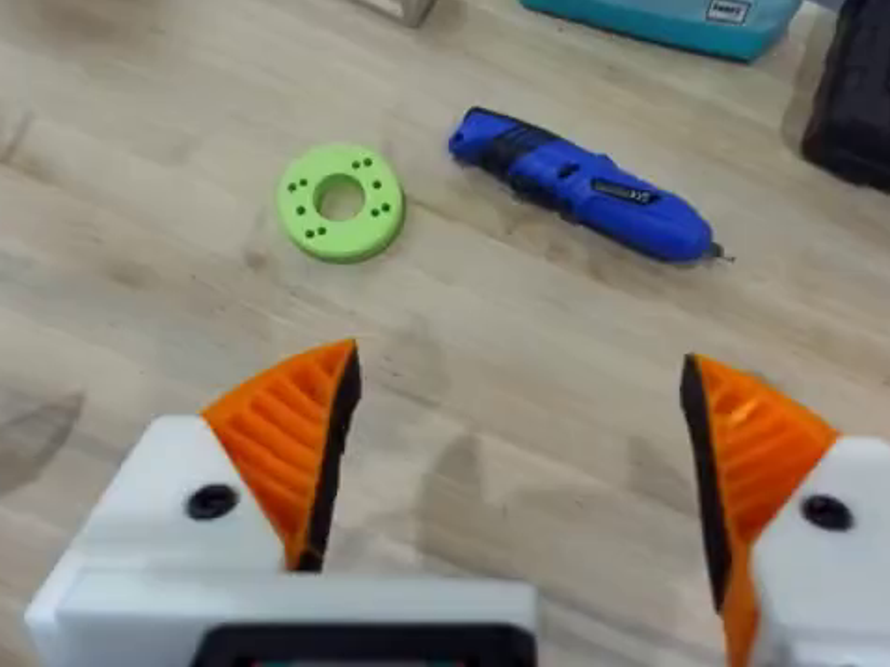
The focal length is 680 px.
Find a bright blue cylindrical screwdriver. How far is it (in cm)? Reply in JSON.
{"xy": [583, 181], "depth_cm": 49.0}
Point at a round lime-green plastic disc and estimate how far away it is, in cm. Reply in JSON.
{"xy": [341, 200], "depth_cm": 50.8}
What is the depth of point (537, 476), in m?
0.481
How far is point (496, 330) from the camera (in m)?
0.502
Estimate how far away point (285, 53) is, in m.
0.541
